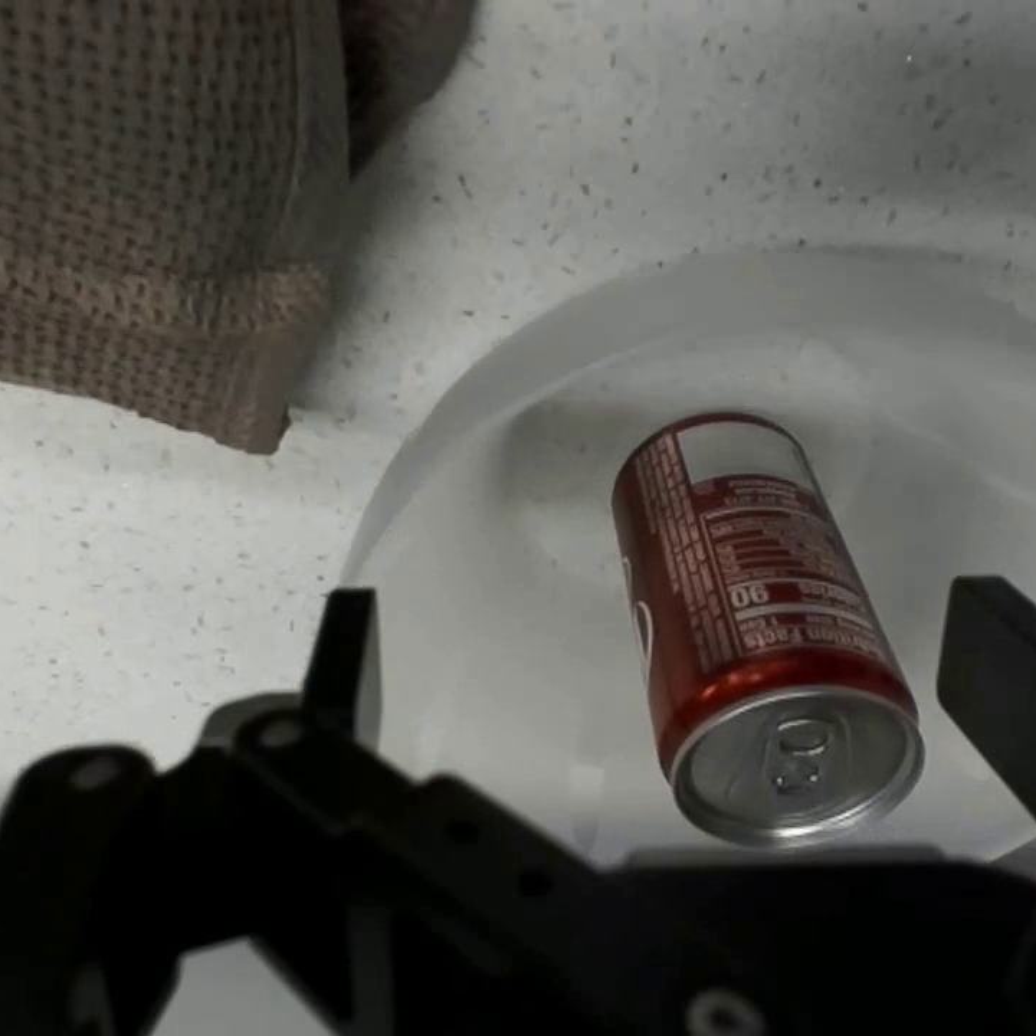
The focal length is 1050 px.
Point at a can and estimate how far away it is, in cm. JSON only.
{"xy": [777, 688], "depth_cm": 21.6}
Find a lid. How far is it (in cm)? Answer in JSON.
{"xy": [796, 764], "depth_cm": 23.1}
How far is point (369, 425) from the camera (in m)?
0.300
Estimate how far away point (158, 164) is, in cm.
19.5
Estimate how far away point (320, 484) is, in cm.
31.3
